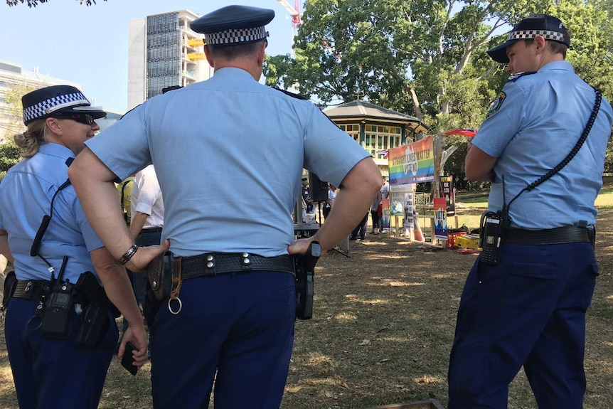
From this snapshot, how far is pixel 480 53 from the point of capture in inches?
1079

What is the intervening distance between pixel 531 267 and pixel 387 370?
2.21 metres

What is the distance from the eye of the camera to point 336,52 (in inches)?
1213

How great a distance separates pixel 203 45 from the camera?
1.79 meters

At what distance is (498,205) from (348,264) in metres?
7.59

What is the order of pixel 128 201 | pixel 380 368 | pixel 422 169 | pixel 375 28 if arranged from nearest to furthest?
pixel 380 368
pixel 128 201
pixel 422 169
pixel 375 28

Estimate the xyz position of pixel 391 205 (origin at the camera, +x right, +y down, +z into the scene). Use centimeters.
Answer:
(238, 4, 1365)

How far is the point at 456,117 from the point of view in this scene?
23.1m

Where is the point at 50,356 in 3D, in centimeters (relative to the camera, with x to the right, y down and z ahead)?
(-98, 58, 186)

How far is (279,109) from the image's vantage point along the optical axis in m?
1.63

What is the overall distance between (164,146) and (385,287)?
20.5ft

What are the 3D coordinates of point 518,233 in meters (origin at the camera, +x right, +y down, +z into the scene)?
(0.97, 0.13, 2.22)

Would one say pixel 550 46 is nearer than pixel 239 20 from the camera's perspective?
No

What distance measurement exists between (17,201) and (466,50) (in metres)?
28.0

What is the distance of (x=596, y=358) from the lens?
13.6 ft

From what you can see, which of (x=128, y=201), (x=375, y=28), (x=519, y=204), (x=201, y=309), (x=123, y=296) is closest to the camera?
(x=201, y=309)

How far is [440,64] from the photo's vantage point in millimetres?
25562

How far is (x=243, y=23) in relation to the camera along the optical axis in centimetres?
166

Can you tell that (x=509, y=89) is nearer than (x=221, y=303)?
No

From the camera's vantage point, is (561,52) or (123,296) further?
(561,52)

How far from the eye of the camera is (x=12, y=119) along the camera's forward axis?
1200 inches

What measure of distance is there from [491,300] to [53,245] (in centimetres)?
190

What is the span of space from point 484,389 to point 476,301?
0.39 m
